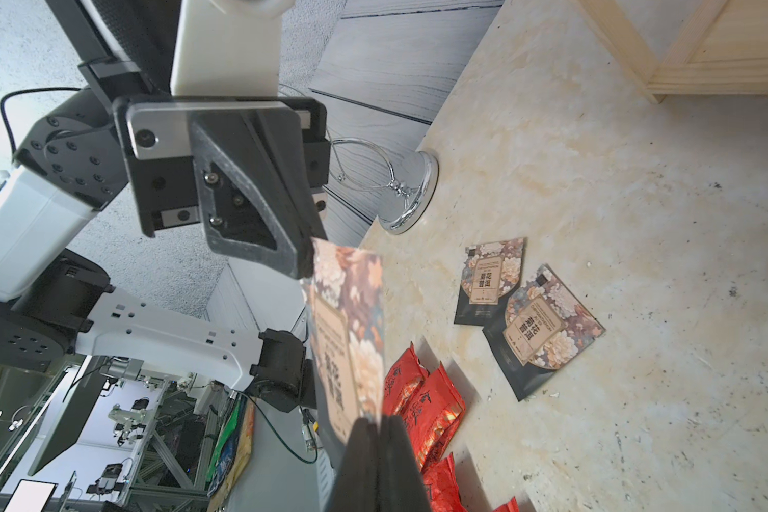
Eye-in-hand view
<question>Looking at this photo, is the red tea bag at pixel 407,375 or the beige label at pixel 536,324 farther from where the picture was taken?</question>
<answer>The red tea bag</answer>
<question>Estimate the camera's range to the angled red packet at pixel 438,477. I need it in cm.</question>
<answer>30.2 centimeters</answer>
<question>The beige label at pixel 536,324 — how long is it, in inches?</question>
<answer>1.9 inches</answer>
